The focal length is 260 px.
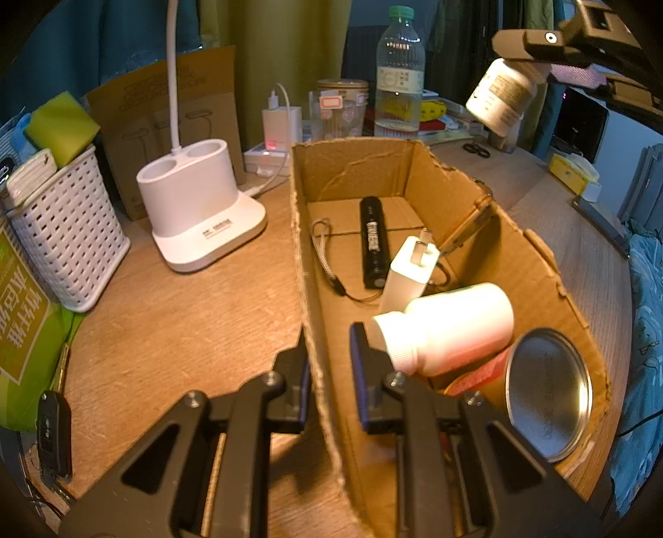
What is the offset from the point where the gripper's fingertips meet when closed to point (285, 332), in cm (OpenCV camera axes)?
(-2.7, 0.5, 2.3)

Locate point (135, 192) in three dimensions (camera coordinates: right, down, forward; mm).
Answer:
(-219, -86, 217)

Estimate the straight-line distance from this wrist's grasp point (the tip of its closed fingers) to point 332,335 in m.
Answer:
0.02

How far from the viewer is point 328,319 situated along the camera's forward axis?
0.519ft

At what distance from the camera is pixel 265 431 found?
0.200ft

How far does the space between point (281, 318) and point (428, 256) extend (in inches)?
3.87

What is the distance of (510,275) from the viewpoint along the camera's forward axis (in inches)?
4.99

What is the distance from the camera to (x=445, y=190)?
0.18m

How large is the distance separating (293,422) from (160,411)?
10.6 cm

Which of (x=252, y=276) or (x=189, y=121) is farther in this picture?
(x=189, y=121)

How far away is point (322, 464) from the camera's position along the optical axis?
0.10 meters

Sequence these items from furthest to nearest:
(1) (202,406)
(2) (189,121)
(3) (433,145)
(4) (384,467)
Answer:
(3) (433,145), (2) (189,121), (4) (384,467), (1) (202,406)

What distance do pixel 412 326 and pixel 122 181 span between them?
0.31 metres

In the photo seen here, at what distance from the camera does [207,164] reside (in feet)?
0.61

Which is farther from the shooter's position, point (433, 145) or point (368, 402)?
point (433, 145)

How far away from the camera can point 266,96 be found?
12.73 inches

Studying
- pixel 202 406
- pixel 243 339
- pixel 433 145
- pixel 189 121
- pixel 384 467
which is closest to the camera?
pixel 202 406

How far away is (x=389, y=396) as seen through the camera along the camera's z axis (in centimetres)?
7.4

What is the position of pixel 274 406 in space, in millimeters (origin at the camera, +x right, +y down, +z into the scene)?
(-17, 44, 71)

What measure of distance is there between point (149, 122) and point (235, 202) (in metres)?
0.14

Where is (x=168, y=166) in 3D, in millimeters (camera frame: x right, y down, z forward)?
(-145, -93, 183)

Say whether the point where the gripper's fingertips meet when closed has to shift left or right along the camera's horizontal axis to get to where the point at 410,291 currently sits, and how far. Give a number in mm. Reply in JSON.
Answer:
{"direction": "right", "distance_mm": 44}

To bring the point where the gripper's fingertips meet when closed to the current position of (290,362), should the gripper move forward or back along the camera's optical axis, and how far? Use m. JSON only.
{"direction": "back", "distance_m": 0.040}

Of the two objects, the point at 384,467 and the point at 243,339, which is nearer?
the point at 384,467

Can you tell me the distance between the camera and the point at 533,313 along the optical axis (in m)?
0.11

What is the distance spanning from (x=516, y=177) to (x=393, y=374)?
45.0cm

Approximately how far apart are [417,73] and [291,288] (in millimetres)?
291
